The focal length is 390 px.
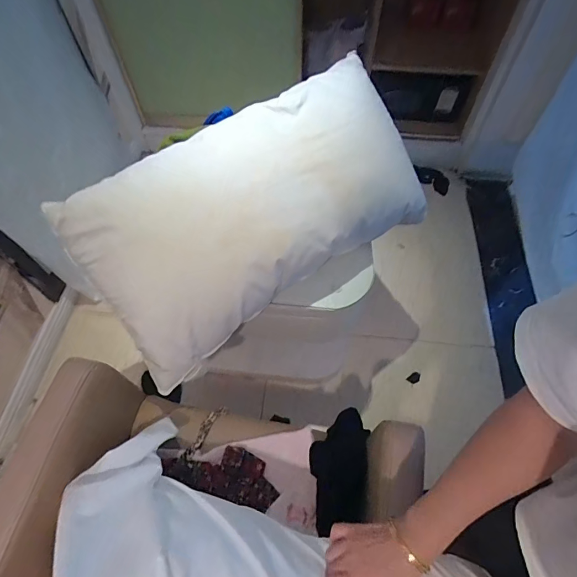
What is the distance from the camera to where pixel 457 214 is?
61.83 inches

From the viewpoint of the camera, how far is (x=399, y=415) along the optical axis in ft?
4.273

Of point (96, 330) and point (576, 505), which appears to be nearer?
point (576, 505)

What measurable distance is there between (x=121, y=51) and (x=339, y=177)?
1255 millimetres

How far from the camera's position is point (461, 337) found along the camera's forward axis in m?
1.399

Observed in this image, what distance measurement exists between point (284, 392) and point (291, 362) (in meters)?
0.116

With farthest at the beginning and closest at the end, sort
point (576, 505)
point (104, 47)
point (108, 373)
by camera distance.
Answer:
point (104, 47)
point (108, 373)
point (576, 505)

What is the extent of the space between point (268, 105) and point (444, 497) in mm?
661

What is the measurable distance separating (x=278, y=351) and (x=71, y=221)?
720mm

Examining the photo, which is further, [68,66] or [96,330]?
[96,330]

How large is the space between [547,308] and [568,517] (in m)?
0.201

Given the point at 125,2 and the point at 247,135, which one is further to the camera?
the point at 125,2

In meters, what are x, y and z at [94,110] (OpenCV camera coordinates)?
(-0.710, -0.652, 1.412)

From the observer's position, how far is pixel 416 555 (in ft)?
1.331

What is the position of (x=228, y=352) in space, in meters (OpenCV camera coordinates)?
(-0.190, 0.202, 1.221)

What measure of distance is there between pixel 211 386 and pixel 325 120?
0.907 metres

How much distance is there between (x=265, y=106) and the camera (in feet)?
2.301

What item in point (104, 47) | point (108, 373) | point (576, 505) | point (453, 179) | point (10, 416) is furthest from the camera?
point (453, 179)

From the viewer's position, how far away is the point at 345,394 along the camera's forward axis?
1.294 meters

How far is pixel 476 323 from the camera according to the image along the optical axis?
56.00 inches

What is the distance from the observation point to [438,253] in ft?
4.969

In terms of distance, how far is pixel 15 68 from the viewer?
109.7 cm

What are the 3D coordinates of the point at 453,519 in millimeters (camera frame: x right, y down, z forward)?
(170, 238, 397)
